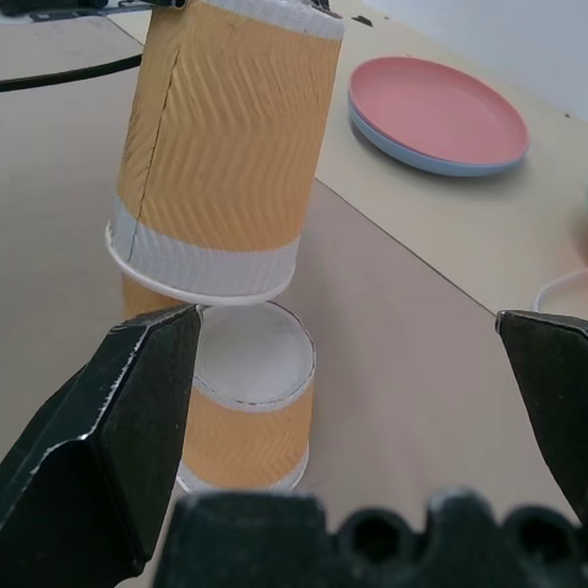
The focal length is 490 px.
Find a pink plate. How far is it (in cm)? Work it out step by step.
Position in the image: (434, 109)
Edges: (351, 82), (528, 141)
Size in pixels = sqrt((528 - 351)^2 + (141 - 82)^2) = 187 px
True size ≈ 19.3 cm
Distance = focal length * true size / size in pixels = 490 * 19.3 / 187 = 50.6 cm
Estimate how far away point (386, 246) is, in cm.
38.0
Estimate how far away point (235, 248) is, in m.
0.16
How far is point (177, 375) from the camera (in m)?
0.08
